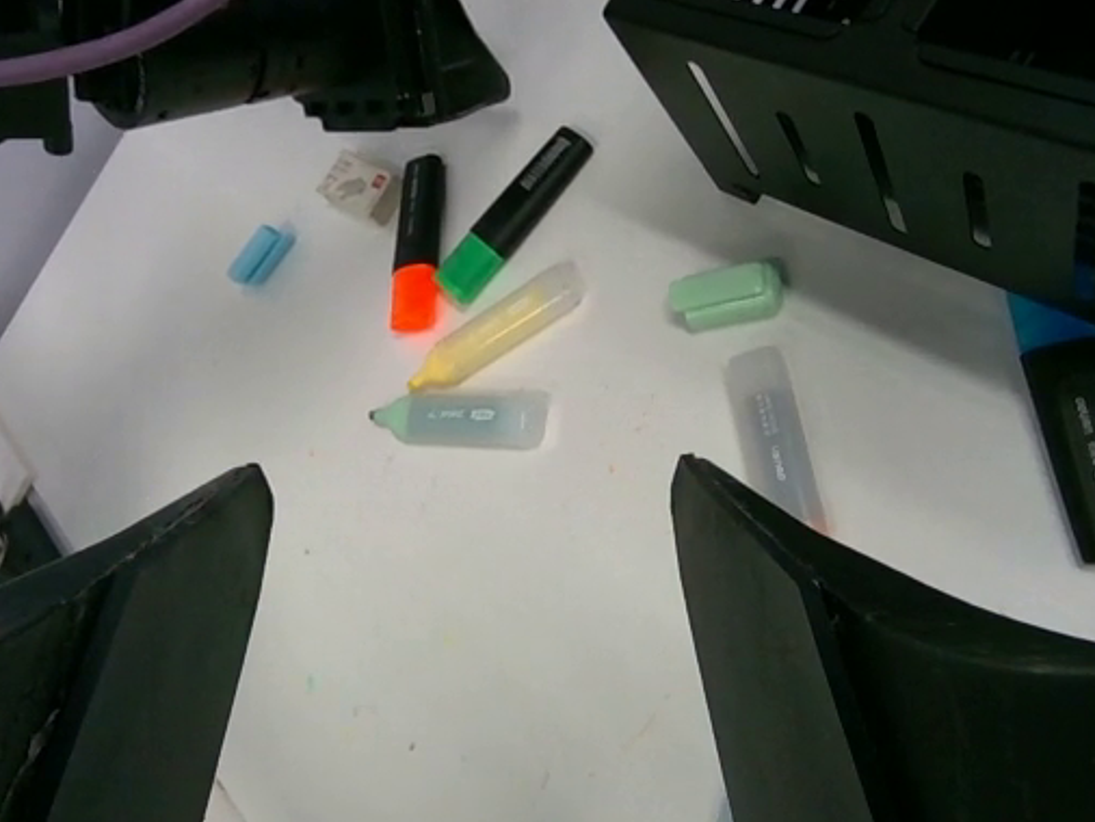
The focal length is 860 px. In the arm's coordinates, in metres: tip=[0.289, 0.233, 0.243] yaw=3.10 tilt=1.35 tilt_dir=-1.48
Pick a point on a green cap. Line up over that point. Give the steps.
Green cap: pixel (475, 264)
Going straight down, the gripper lands at: (791, 631)
Offset right in the image ≈ -0.124 m
Offset up in the image ≈ 0.187 m
Image right, in the arm's axes = (cos(yaw), sin(yaw)) = (cos(3.10), sin(3.10)) = (-0.999, 0.042)
Image up, in the arm's axes = (-sin(yaw), cos(yaw)) = (-0.042, -0.999)
Move = offset right × image right + offset up × image up = -0.124 × (-0.999, 0.042) + 0.187 × (-0.042, -0.999) = (0.116, -0.192) m
Goal = tip + move = (0.289, 0.233) + (0.116, -0.192) = (0.405, 0.041) m
Distance to move = √(0.116² + (-0.192)²) = 0.224 m
Lined up before the move (within 0.02 m)? 0.224 ≥ 0.02, so no
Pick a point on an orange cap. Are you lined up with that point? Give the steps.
Orange cap: pixel (416, 288)
Going straight down, the gripper lands at: (791, 631)
Offset right in the image ≈ -0.163 m
Offset up in the image ≈ 0.187 m
Image right, in the arm's axes = (cos(yaw), sin(yaw)) = (cos(3.10), sin(3.10)) = (-0.999, 0.042)
Image up, in the arm's axes = (-sin(yaw), cos(yaw)) = (-0.042, -0.999)
Move = offset right × image right + offset up × image up = -0.163 × (-0.999, 0.042) + 0.187 × (-0.042, -0.999) = (0.155, -0.194) m
Goal = tip + move = (0.289, 0.233) + (0.155, -0.194) = (0.444, 0.039) m
Distance to move = √(0.155² + (-0.194)²) = 0.248 m
Lined up (within 0.02 m)? 0.248 ≥ 0.02, so no
